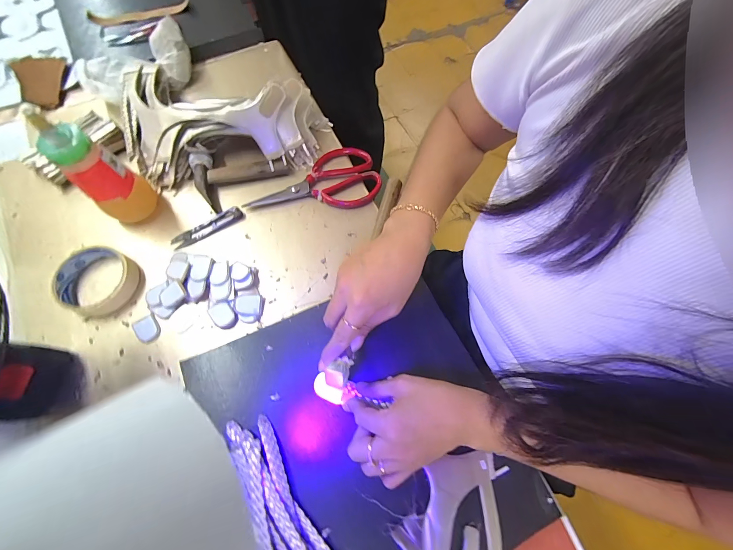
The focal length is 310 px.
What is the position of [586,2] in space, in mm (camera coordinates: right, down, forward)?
(126, -156, 180)

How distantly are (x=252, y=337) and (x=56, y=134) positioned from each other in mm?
286

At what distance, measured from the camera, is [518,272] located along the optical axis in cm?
23.3

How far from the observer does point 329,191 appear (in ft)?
1.498

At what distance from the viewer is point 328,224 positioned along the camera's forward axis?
0.449 metres

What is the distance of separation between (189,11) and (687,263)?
78.8cm

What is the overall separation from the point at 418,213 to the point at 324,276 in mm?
160

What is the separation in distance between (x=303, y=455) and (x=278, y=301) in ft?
0.584

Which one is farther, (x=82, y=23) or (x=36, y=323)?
(x=82, y=23)

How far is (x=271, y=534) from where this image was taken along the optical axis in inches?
11.10

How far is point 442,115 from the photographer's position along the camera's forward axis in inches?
14.75

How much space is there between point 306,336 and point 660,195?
1.063 ft

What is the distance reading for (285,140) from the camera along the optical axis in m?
0.449

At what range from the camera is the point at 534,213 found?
21.9cm

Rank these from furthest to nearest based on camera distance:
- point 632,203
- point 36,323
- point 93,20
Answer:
1. point 93,20
2. point 36,323
3. point 632,203

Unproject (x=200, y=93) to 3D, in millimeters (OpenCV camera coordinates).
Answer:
(-277, -303, 525)

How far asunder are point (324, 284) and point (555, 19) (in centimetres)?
32.8

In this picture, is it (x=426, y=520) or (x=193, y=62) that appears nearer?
(x=426, y=520)

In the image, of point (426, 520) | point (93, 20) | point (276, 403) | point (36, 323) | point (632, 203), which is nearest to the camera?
point (632, 203)

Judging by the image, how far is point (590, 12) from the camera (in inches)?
7.03

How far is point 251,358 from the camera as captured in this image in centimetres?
35.5

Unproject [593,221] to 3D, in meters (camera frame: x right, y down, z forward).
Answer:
(0.136, -0.032, 0.188)

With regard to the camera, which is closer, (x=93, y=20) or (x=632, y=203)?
(x=632, y=203)
